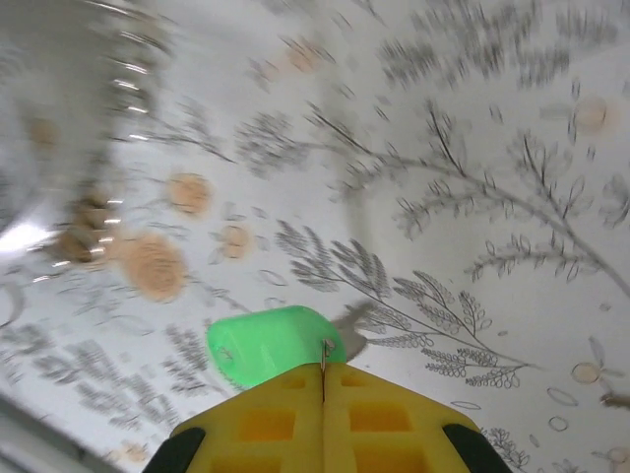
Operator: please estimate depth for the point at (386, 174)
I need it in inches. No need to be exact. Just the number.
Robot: 5
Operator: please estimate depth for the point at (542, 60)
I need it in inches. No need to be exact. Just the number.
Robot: 5
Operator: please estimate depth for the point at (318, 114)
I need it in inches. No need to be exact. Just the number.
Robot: 5
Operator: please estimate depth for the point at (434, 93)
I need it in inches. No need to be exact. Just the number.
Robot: 5
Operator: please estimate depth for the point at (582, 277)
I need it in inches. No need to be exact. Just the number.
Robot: 5
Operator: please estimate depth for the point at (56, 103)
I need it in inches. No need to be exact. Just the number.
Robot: 6
